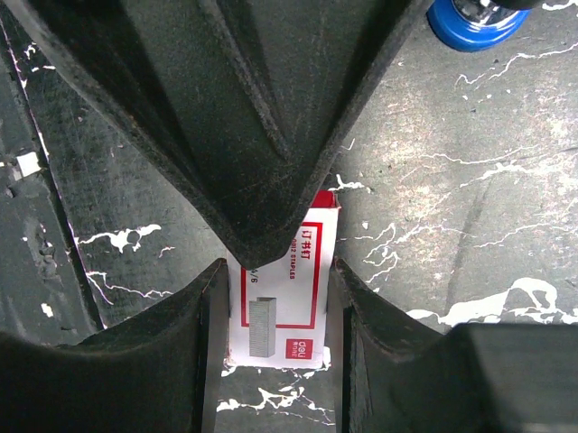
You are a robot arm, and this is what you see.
What's the distance to the spot at column 163, row 215 from the camera position? Answer: I'd estimate 7.2 in.
Guess how far the spot at column 135, row 196 is from the lens. Answer: Approximately 7.2 in.
Estimate the camera's range to the spot at column 467, row 167. Answer: That's 6.4 in.
How far is the spot at column 537, row 254 from where the picture was taken? Answer: Maybe 6.5 in.
In the actual world, the spot at column 398, row 214 is how far from the spot at column 163, row 215? Answer: approx 4.2 in
Determine whether the spot at column 398, row 214 is located at a distance greater than 4 in from the camera. Answer: Yep.
Depth of the spot at column 522, row 51 from the viewer? Answer: 5.9 in.
Distance of the spot at column 537, row 238 from camera < 3 in? Answer: Nope.
